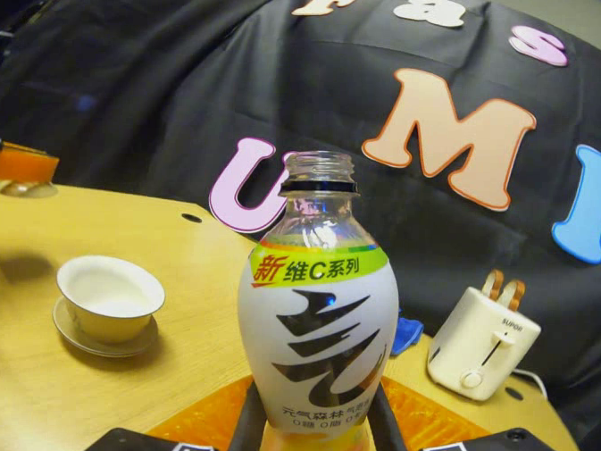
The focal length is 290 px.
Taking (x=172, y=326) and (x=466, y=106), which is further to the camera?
(x=466, y=106)

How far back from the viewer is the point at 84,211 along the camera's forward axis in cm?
47.3

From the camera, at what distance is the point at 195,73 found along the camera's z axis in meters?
0.88

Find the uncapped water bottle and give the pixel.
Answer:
(318, 319)

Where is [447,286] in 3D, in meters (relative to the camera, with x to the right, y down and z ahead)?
(0.347, 0.157, 0.594)

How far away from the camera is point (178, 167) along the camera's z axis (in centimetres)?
90.7

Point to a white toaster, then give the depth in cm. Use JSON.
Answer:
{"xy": [482, 339], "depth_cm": 32.3}

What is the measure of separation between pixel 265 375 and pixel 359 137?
71.3cm

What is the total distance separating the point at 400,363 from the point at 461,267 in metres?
0.32

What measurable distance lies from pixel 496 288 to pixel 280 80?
36.06 inches

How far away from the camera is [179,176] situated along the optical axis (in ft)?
2.99

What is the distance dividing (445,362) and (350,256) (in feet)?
1.31

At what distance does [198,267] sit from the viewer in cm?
48.6

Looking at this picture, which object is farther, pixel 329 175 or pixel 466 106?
pixel 466 106

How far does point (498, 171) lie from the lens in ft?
1.76

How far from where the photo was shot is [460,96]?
0.57m

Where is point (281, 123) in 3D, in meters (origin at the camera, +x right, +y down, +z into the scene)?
(-0.062, -0.363, 0.843)

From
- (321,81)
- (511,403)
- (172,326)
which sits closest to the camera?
(172,326)

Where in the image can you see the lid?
(25,187)

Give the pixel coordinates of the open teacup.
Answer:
(111, 294)

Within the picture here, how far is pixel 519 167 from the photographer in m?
0.52
